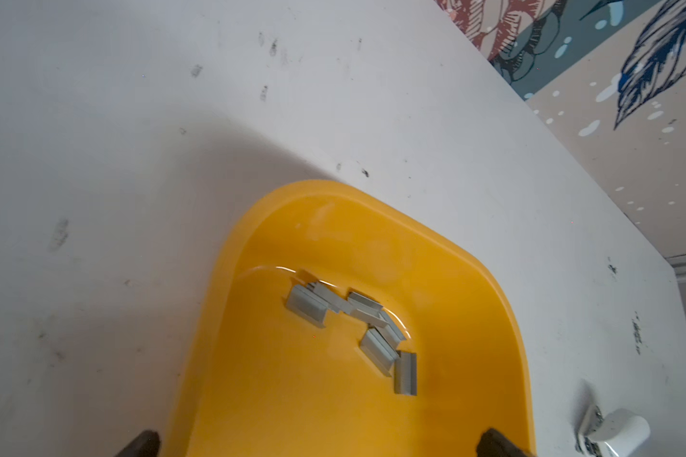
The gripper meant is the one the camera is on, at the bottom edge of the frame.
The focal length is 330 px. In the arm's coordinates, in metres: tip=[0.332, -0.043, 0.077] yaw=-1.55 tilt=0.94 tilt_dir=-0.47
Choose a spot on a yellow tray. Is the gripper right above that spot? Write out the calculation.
Yellow tray: pixel (354, 196)
Spot straight below the gripper: (238, 424)
Gap right in the picture ≈ 0.020 m
Gap up in the picture ≈ 0.083 m
Picture right, in the arm's axes = (cos(yaw), sin(yaw)) = (cos(-1.55), sin(-1.55)) = (0.021, -1.000)
Picture up, in the arm's axes = (-sin(yaw), cos(yaw)) = (1.000, 0.021)
Move = gap right × picture right + gap up × picture up = 0.020 × (0.021, -1.000) + 0.083 × (1.000, 0.021) = (0.083, -0.018) m
Goal = tip + move = (0.332, -0.043) + (0.083, -0.018) = (0.415, -0.061) m
Distance to move = √(0.083² + (-0.018)²) = 0.085 m
Lined up (within 0.02 m)? 0.085 ≥ 0.02, so no
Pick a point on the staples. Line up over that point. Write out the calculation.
Staples: pixel (377, 350)
Spot straight below the gripper: (238, 424)
Gap right in the picture ≈ 0.077 m
Gap up in the picture ≈ 0.031 m
Picture right, in the arm's axes = (cos(yaw), sin(yaw)) = (cos(-1.55), sin(-1.55)) = (0.021, -1.000)
Picture up, in the arm's axes = (-sin(yaw), cos(yaw)) = (1.000, 0.021)
Move = gap right × picture right + gap up × picture up = 0.077 × (0.021, -1.000) + 0.031 × (1.000, 0.021) = (0.033, -0.076) m
Goal = tip + move = (0.332, -0.043) + (0.033, -0.076) = (0.365, -0.119) m
Distance to move = √(0.033² + (-0.076)²) = 0.083 m
Lined up before moving (within 0.02 m)? 0.083 ≥ 0.02, so no
